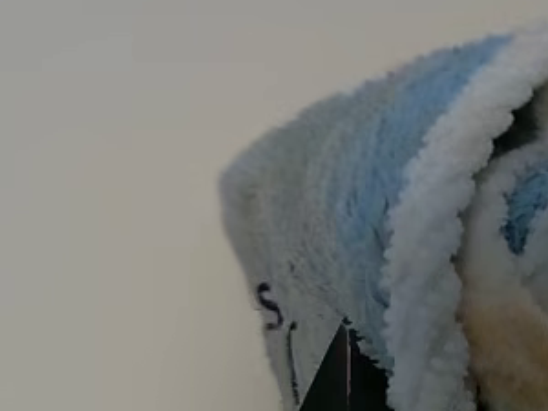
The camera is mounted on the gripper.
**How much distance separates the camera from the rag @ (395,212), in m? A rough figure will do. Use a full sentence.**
Measured from the camera, the rag @ (395,212) is 0.09 m away.

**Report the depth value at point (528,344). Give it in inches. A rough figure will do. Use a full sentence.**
Along the camera's viewing axis, point (528,344) is 3 in out.

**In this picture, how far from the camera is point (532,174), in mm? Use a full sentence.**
From where the picture was taken, point (532,174) is about 95 mm away.

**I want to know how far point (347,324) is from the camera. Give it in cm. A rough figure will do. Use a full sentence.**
From the lens, point (347,324) is about 10 cm away.

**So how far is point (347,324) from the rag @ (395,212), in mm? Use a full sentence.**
The direct distance between point (347,324) and the rag @ (395,212) works out to 19 mm.

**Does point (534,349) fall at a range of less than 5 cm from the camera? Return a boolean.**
False

